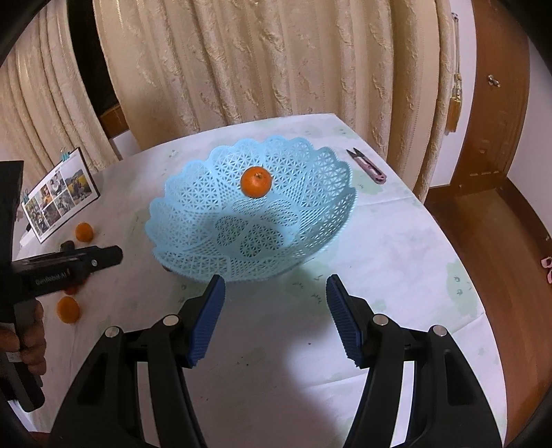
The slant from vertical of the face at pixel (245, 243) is 89°.
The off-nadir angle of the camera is 43°.
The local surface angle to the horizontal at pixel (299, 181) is 41°.
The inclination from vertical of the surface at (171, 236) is 34°.
